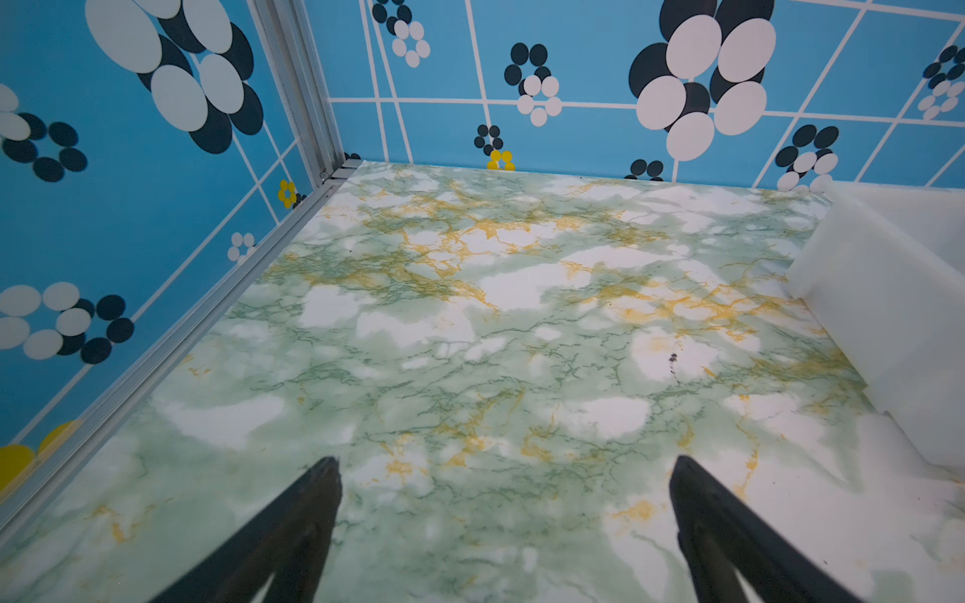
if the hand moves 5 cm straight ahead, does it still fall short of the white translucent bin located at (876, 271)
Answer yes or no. yes
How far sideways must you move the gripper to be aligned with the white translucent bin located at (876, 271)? right by 236 mm
